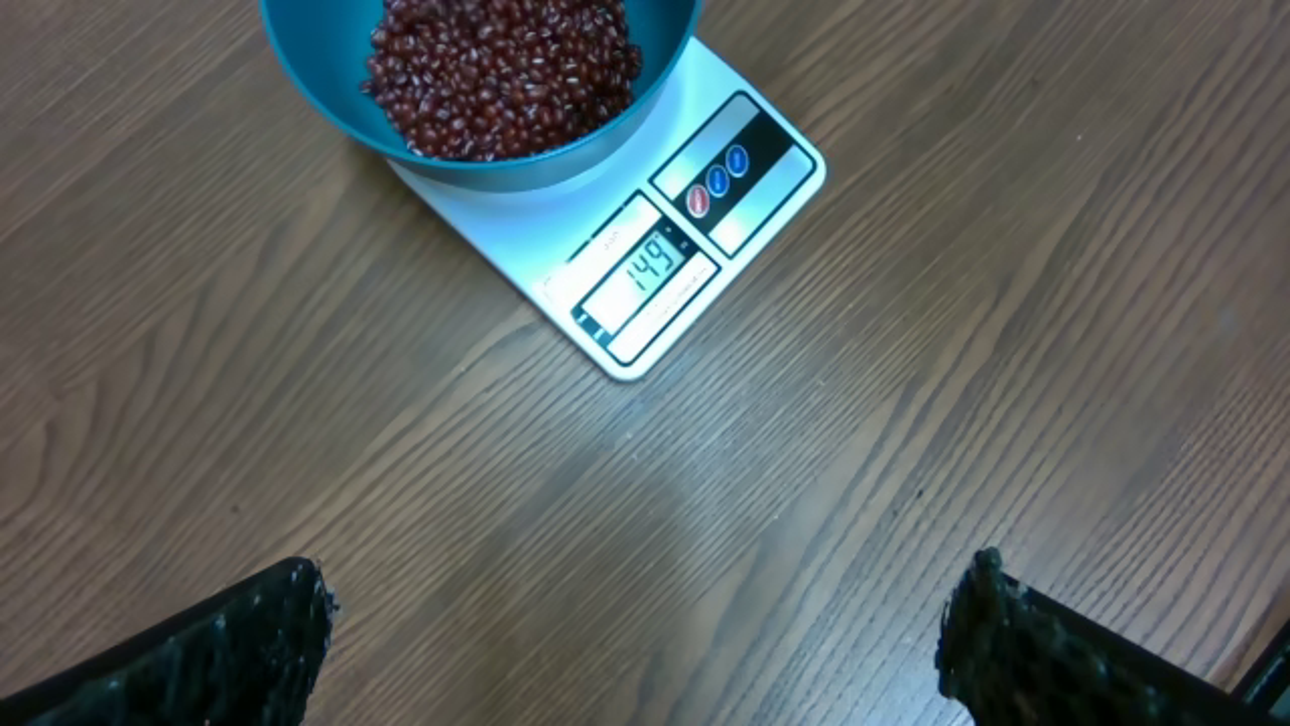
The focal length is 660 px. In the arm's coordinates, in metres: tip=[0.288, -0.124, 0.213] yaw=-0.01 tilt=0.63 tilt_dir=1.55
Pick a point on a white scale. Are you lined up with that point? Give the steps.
White scale: pixel (625, 243)
Spot straight below the gripper: (640, 516)
Offset right in the picture: about -0.007 m
Offset up in the picture: about 0.128 m
Picture right, in the arm's axes = (cos(yaw), sin(yaw)) = (cos(-0.01), sin(-0.01)) = (1.000, -0.010)
Picture up, in the arm's axes = (-sin(yaw), cos(yaw)) = (0.010, 1.000)
Move = offset right * picture right + offset up * picture up = -0.007 * (1.000, -0.010) + 0.128 * (0.010, 1.000) = (-0.006, 0.128) m
Target = tip + move = (0.288, -0.124) + (-0.006, 0.128) = (0.282, 0.004) m
Distance to move = sqrt((-0.006)^2 + 0.128^2) = 0.128 m
Lined up (within 0.02 m)? 0.128 >= 0.02, so no
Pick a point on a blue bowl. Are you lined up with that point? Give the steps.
Blue bowl: pixel (319, 73)
Spot straight below the gripper: (640, 516)
Offset right in the picture: about -0.128 m
Offset up in the picture: about 0.173 m
Picture right, in the arm's axes = (cos(yaw), sin(yaw)) = (cos(-0.01), sin(-0.01)) = (1.000, -0.010)
Picture up, in the arm's axes = (-sin(yaw), cos(yaw)) = (0.010, 1.000)
Move = offset right * picture right + offset up * picture up = -0.128 * (1.000, -0.010) + 0.173 * (0.010, 1.000) = (-0.126, 0.174) m
Target = tip + move = (0.288, -0.124) + (-0.126, 0.174) = (0.162, 0.050) m
Distance to move = sqrt((-0.126)^2 + 0.174^2) = 0.215 m
Lined up (within 0.02 m)? 0.215 >= 0.02, so no
